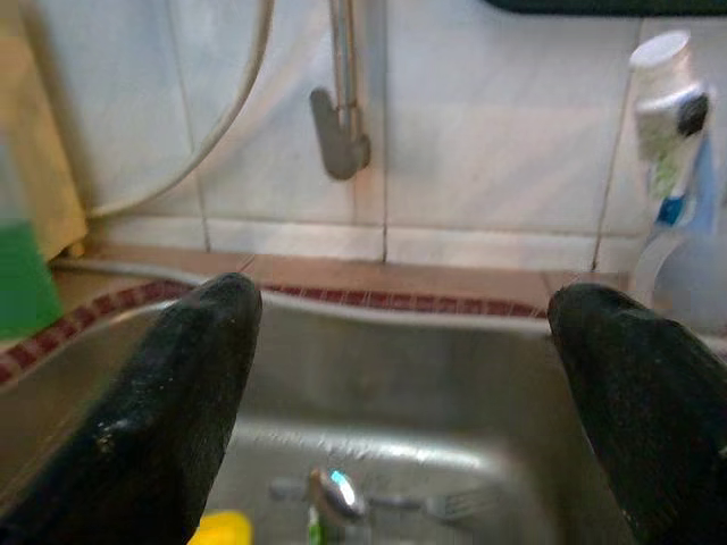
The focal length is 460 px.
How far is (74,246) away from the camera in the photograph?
0.454 meters

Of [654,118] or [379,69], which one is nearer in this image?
[654,118]

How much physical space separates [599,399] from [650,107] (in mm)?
259

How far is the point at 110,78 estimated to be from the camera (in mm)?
429

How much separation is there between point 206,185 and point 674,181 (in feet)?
1.283

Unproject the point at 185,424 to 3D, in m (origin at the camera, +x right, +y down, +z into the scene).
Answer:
(-0.025, 0.022, 0.062)

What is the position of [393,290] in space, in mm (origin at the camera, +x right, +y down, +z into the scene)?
(26, 21, 399)

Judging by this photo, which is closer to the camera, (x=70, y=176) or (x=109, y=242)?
(x=70, y=176)

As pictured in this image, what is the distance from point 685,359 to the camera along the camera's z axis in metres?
0.065

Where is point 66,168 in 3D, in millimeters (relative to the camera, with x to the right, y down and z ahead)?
(-288, -94, 438)

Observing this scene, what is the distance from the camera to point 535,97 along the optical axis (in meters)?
0.373

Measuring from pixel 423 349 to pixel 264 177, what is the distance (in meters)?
0.221

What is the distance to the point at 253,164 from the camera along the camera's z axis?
1.427 feet

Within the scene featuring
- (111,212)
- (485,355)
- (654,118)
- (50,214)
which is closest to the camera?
(654,118)

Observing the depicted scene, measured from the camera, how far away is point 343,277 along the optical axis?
1.381 ft

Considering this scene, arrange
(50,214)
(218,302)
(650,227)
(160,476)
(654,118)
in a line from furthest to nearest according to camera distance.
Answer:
(50,214) > (650,227) > (654,118) > (218,302) > (160,476)

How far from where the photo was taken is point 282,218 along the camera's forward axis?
0.452m

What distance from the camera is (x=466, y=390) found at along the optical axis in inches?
14.98

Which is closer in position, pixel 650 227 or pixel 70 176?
pixel 650 227

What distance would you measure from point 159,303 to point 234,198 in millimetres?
124

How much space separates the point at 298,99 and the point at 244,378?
35.9 cm

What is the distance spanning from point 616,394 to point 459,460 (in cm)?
35.5

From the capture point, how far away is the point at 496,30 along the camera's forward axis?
14.14 inches
